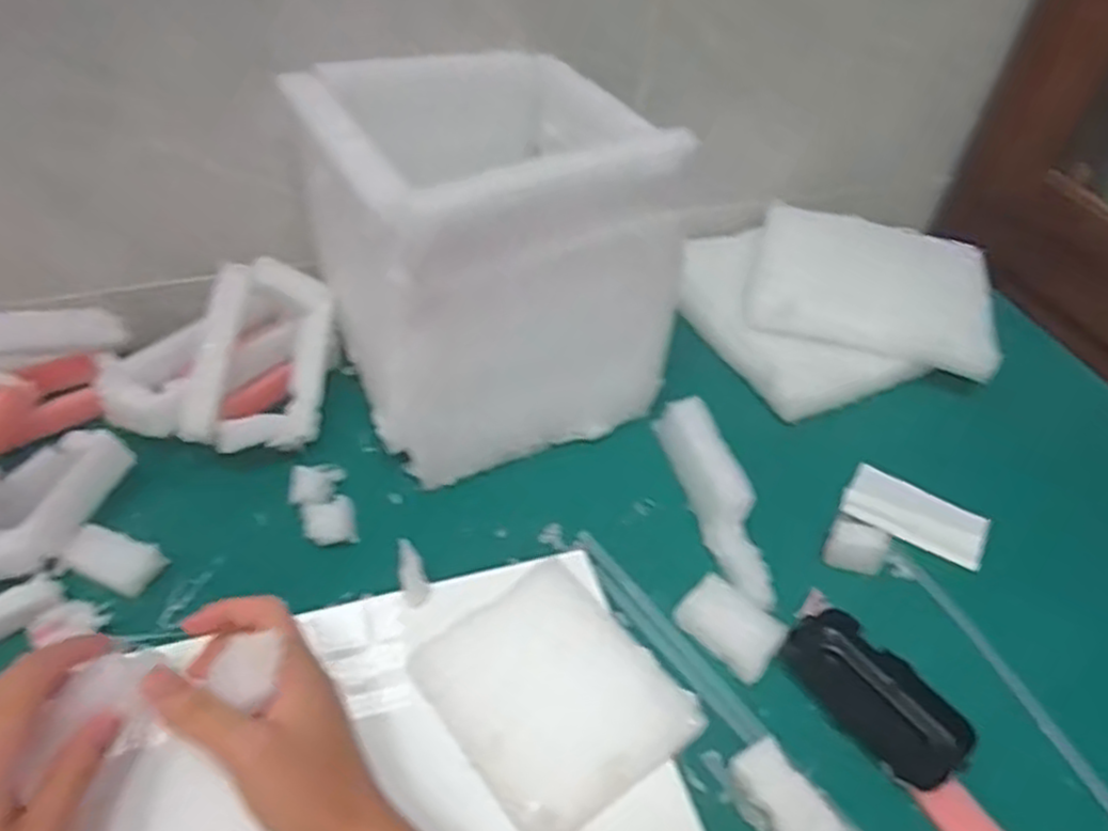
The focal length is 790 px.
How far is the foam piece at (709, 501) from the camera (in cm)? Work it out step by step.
Edge pixels: (676, 400), (770, 610)
Real size: about 16.4 cm
Size in the image = sqrt((770 - 676)^2 + (610 - 400)^2) = 230 px
Depth = focal length * real size / size in the image = 790 * 16.4 / 230 = 56.3 cm
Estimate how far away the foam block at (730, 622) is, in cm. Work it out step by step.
Edge pixels: (687, 593), (771, 660)
Real size: about 6.8 cm
Size in the image = sqrt((771 - 687)^2 + (660 - 593)^2) = 107 px
Depth = focal length * real size / size in the image = 790 * 6.8 / 107 = 50.2 cm
